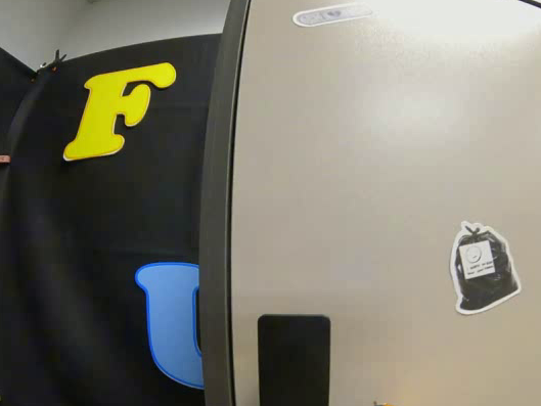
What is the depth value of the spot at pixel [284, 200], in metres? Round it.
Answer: 0.17
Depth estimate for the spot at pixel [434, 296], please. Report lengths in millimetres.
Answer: 146
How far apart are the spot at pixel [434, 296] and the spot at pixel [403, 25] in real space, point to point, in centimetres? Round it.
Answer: 22
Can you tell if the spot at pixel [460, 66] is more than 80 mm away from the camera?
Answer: yes
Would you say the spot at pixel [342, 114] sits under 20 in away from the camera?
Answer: yes
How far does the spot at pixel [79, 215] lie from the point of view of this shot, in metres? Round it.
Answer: 0.62
